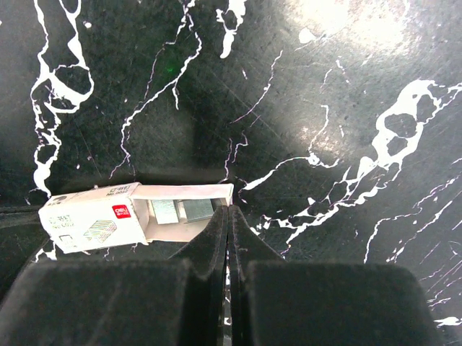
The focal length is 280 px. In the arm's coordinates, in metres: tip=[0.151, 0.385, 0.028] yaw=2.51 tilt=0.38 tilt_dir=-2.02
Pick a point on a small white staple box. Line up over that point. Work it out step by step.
Small white staple box: at (97, 220)
Spot straight below the gripper: (230, 201)
Gap right in the picture ≈ -0.068 m
Gap up in the picture ≈ -0.003 m
Picture right, in the arm's axes = (cos(yaw), sin(yaw)) = (cos(2.51), sin(2.51)) = (-0.807, 0.590)
Picture up, in the arm's axes = (-sin(yaw), cos(yaw)) = (-0.590, -0.807)
Move = gap right * picture right + gap up * picture up = -0.068 * (-0.807, 0.590) + (-0.003) * (-0.590, -0.807) = (0.057, -0.038) m
New position = tip + move = (0.151, 0.385) + (0.057, -0.038) = (0.208, 0.347) m
Length of the move = sqrt(0.057^2 + (-0.038)^2) = 0.069 m
Lined up before moving (within 0.02 m)? 0.069 >= 0.02, so no
